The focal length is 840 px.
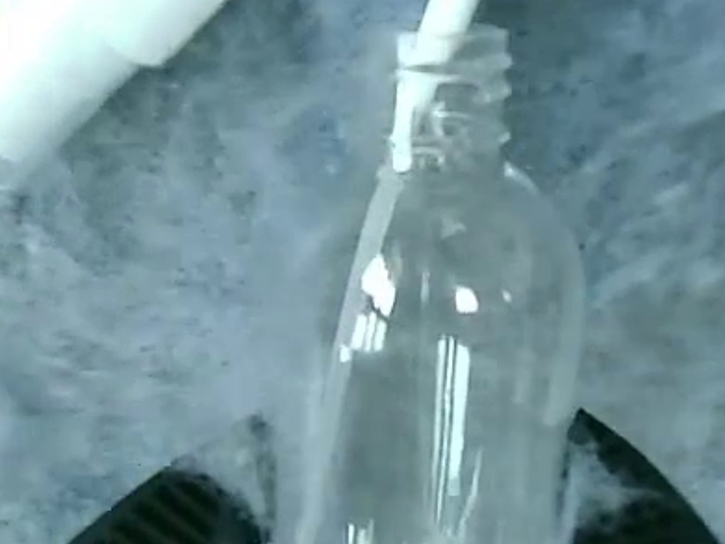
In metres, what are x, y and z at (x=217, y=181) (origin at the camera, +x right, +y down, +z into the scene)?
(-0.021, -0.013, 0.119)

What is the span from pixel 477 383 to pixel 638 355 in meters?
0.04

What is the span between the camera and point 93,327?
0.13m

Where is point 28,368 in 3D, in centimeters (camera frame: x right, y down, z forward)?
(-5.2, 1.5, 12.8)

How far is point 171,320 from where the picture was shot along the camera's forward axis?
12.8 cm

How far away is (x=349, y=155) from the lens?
0.12 m

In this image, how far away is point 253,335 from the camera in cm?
13.0

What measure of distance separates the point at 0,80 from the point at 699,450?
0.418 ft

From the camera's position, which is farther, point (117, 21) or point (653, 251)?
point (653, 251)

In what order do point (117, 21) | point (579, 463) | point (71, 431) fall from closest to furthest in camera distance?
point (117, 21) < point (579, 463) < point (71, 431)

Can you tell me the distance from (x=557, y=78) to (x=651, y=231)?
0.03m

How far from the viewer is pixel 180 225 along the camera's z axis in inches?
4.77

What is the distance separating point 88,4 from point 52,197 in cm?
3.5

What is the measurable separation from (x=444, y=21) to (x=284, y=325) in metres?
0.05

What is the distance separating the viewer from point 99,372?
130mm

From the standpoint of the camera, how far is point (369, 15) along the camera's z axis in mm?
112

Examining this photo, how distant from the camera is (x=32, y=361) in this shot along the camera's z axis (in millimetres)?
128

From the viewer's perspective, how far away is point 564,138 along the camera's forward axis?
0.12 meters

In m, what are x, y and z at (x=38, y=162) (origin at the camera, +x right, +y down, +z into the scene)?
(-0.040, -0.014, 0.103)

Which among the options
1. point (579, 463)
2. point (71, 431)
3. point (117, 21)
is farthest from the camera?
point (71, 431)

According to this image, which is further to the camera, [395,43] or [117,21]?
[395,43]

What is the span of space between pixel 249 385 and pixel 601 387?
2.33 inches

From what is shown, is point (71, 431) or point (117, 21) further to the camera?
point (71, 431)
